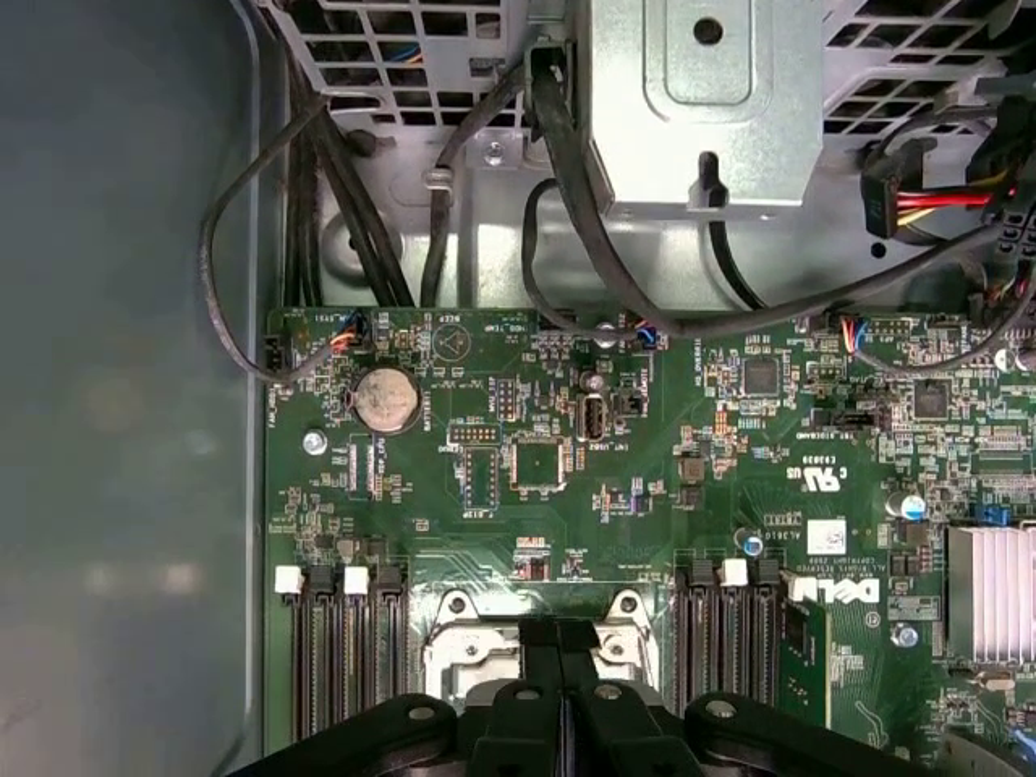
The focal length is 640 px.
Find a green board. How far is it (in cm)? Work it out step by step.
Pixel: (559, 473)
Edges: (267, 528), (944, 539)
Span in pixels = √((944 - 267)² + (539 - 528)²) = 677 px
Physical span ≈ 22.4 cm
Depth = focal length · physical span / span in pixels = 640 · 22.4 / 677 = 21.2 cm
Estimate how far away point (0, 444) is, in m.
0.101
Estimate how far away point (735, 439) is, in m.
0.211
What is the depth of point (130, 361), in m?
0.137
